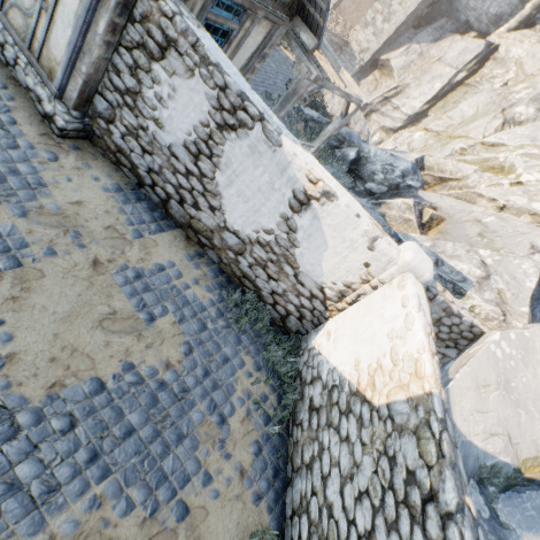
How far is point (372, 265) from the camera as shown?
638 cm

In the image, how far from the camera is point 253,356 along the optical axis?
7.03 m

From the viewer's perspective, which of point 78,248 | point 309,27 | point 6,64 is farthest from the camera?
point 309,27

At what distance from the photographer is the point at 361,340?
6237mm

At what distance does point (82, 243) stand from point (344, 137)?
12853 millimetres

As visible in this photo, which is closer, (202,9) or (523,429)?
(523,429)

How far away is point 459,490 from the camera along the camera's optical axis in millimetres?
3868

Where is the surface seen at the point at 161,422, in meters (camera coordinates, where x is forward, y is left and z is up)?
(5.35, 1.52, -2.18)

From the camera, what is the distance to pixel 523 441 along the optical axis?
555 cm

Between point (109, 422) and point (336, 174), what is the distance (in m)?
11.9

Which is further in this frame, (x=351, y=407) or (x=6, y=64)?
(x=6, y=64)

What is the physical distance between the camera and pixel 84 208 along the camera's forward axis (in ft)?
21.5

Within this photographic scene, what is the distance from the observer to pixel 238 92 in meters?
5.90

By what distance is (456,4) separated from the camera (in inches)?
1251

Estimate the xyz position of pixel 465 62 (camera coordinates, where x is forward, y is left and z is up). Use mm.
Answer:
(29615, -16356, 17194)

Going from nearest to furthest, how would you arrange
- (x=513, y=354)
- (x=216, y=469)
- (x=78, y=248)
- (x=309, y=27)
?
(x=216, y=469)
(x=78, y=248)
(x=513, y=354)
(x=309, y=27)

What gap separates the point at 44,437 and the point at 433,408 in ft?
15.5

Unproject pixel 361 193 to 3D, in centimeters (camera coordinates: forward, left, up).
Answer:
(1602, -409, 335)

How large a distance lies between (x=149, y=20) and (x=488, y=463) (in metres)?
8.37

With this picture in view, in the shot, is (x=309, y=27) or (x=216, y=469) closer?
(x=216, y=469)

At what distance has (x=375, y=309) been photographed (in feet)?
20.8

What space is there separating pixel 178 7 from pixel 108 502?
268 inches

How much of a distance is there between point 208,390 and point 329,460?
2.21 meters
